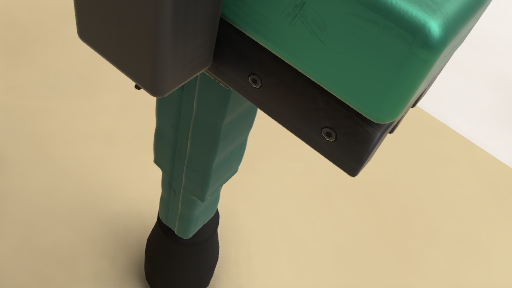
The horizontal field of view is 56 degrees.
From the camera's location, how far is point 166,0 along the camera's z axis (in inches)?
3.83

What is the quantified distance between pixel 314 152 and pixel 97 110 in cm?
18.9

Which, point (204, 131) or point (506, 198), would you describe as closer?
point (204, 131)

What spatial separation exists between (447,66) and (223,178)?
0.428 meters

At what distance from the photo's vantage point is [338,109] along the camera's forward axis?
11.3cm

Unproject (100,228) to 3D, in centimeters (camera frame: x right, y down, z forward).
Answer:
(-11.0, 6.0, 34.0)

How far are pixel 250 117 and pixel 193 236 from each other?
0.348 ft

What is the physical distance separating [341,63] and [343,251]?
287 millimetres

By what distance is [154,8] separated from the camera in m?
0.099

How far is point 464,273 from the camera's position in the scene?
14.86 inches

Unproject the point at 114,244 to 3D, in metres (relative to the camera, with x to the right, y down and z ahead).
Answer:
(-0.099, 0.070, 0.335)

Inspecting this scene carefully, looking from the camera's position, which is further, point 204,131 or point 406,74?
point 204,131

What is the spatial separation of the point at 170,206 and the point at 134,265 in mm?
118

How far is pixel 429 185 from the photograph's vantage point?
0.426 m

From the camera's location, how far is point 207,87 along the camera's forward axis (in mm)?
158

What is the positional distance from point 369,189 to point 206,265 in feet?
0.577

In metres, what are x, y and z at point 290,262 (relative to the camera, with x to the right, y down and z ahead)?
(0.025, 0.088, 0.353)

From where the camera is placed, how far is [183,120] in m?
0.180

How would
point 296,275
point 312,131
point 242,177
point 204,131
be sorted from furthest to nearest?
point 242,177 > point 296,275 > point 204,131 > point 312,131

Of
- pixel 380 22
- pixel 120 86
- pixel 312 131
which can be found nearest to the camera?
pixel 380 22

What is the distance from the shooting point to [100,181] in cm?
36.2

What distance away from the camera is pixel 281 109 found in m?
0.125

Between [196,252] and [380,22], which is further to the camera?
[196,252]
